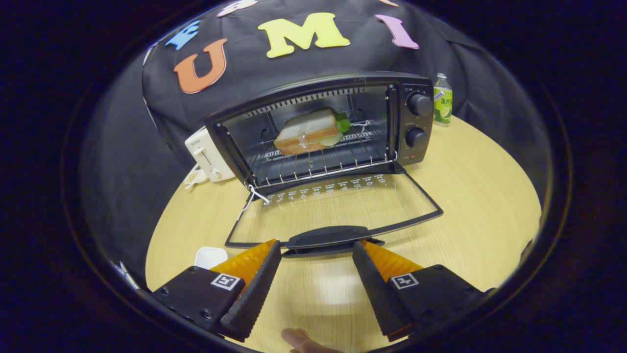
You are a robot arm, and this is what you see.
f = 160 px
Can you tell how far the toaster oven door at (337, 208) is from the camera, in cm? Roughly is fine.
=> 24
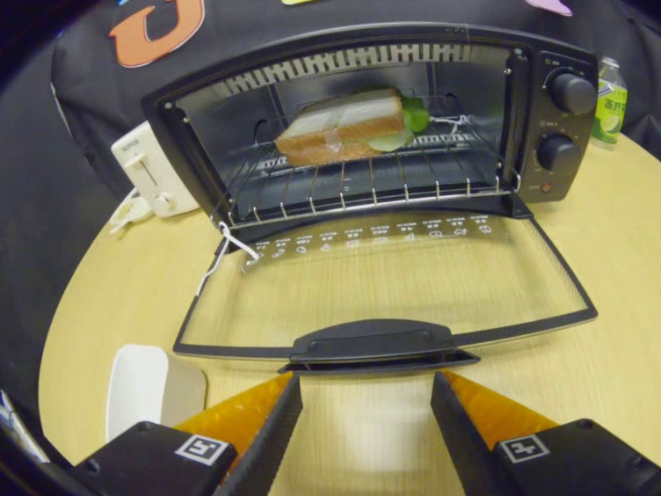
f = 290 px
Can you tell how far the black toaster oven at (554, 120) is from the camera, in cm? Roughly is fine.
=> 14
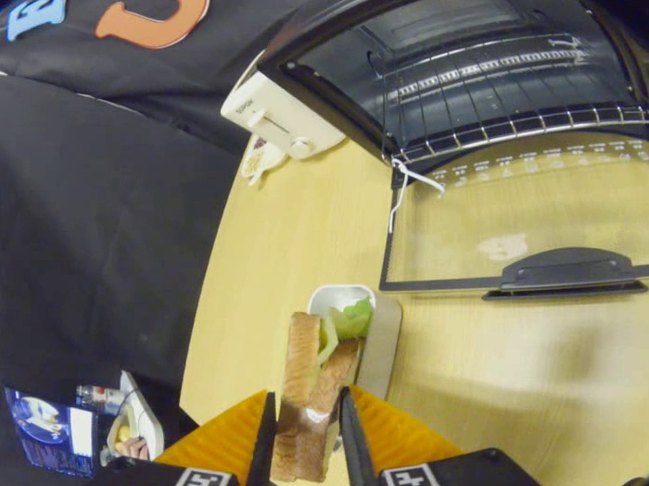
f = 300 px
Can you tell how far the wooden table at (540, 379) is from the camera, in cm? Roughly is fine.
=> 14
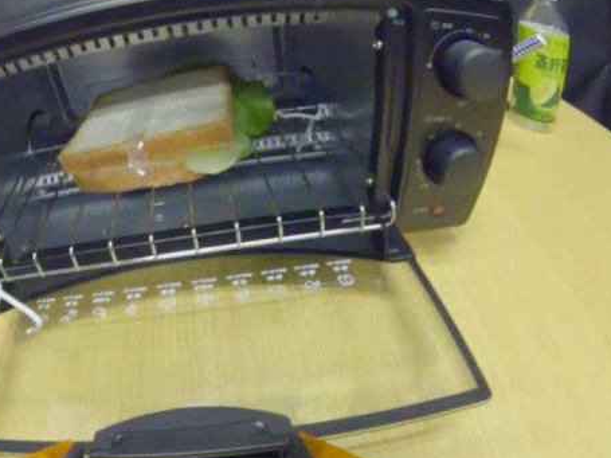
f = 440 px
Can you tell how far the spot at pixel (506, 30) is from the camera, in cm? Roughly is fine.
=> 19
